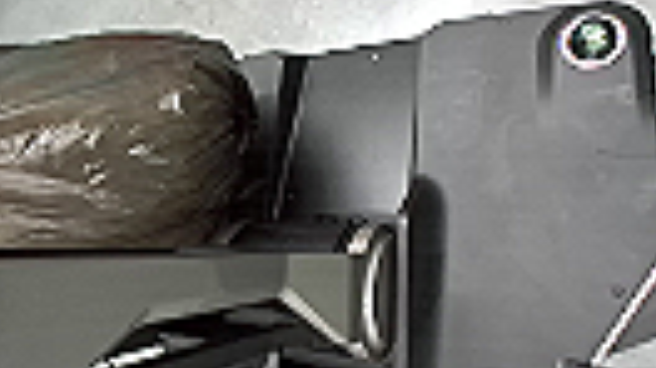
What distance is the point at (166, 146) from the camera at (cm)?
37.5 cm

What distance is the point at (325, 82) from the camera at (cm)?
57.7 cm

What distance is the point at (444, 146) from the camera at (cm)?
43.4 cm

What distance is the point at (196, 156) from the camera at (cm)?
39.3 cm

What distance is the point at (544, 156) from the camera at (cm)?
39.0 cm

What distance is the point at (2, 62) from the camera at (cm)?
37.7 cm

